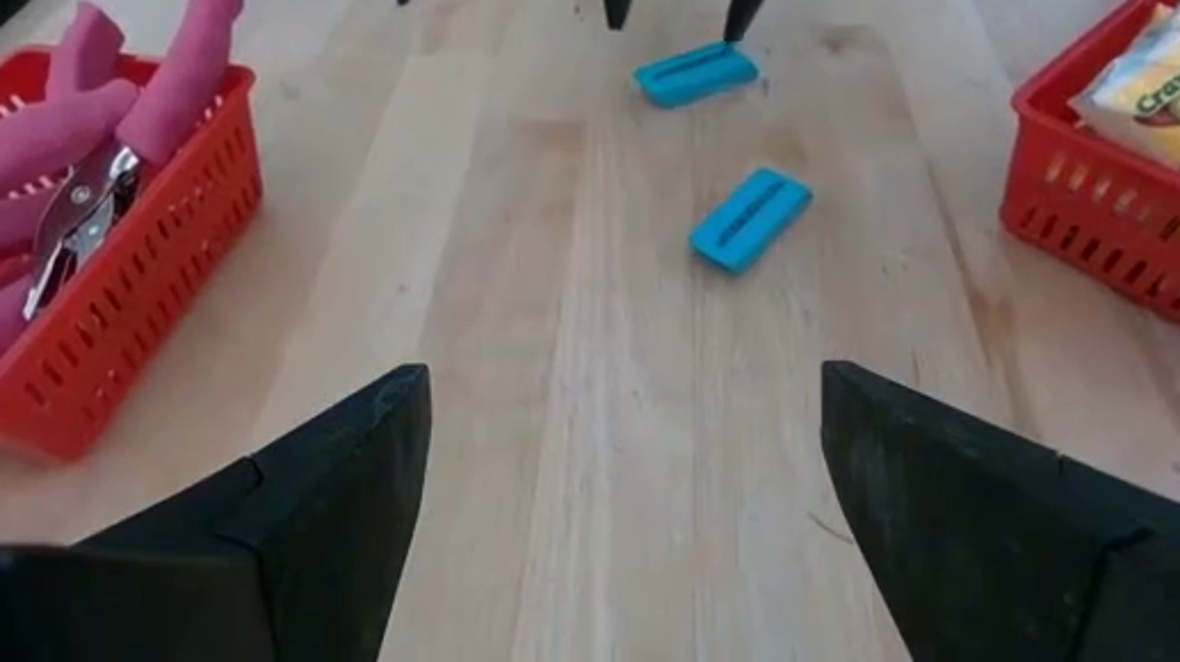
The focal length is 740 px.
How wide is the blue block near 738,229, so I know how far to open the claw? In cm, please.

around 2.2 cm

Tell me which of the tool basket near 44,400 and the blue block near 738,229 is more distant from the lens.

the blue block

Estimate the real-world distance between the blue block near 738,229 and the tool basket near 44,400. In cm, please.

around 22.6 cm

